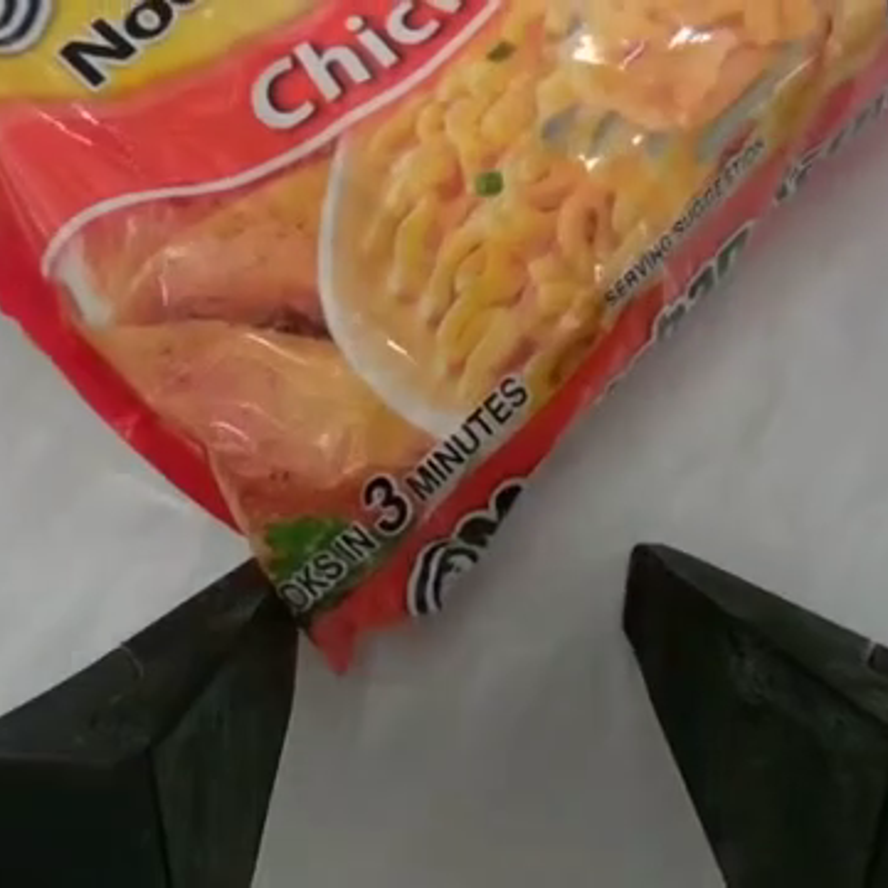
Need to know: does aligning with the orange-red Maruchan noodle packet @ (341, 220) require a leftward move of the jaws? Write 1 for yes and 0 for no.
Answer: 1
